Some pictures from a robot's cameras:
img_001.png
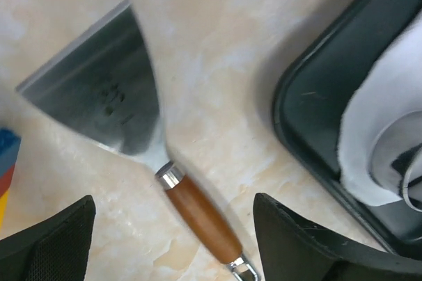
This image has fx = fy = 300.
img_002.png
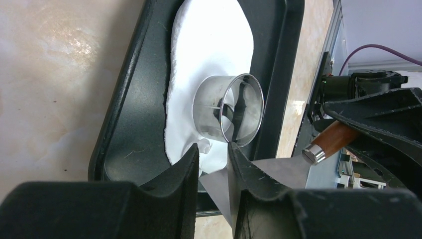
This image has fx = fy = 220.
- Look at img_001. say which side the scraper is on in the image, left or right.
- left
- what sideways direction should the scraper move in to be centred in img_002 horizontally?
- left
